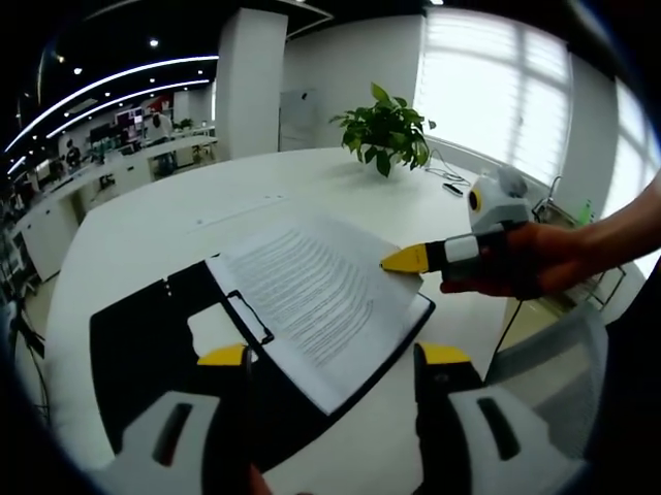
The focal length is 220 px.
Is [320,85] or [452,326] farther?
[320,85]

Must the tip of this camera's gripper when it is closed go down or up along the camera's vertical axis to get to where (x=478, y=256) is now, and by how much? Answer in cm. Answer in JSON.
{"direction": "up", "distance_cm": 5.0}

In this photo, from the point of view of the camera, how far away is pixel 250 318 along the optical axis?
0.817 ft

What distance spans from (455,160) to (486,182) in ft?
7.323

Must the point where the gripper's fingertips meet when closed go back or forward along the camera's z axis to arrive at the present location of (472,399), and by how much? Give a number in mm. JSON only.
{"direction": "back", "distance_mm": 68}

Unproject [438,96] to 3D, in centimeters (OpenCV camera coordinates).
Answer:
(114.8, -164.4, 174.1)

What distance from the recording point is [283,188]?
0.642 m

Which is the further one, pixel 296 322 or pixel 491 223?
pixel 296 322

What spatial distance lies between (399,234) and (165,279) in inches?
18.66

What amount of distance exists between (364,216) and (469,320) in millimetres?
343

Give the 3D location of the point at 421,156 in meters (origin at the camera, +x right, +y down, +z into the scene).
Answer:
(0.369, -0.378, 0.794)

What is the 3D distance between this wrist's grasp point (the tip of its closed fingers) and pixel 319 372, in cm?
11.3

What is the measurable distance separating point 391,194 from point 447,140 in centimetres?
190.0

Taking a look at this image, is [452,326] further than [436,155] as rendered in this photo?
No

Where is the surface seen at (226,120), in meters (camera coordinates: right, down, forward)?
(-1.335, -1.601, 2.162)

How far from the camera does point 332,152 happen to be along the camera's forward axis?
124.6 centimetres

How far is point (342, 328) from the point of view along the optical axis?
24.9 centimetres

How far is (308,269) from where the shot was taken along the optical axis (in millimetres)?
333

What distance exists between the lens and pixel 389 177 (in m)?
0.860

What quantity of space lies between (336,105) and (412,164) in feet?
7.637

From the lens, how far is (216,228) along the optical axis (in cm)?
42.4

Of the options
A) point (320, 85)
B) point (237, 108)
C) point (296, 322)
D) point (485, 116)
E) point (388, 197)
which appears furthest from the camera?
point (320, 85)

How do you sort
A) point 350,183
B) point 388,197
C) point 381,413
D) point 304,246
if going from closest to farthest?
point 381,413 < point 304,246 < point 388,197 < point 350,183

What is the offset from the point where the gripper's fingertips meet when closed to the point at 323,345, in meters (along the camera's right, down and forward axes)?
(-0.014, 0.053, 0.113)

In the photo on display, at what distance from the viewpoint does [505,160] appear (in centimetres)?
155.9

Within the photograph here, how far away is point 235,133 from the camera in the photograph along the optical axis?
7.508 feet

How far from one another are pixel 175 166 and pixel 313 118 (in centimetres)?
312.2
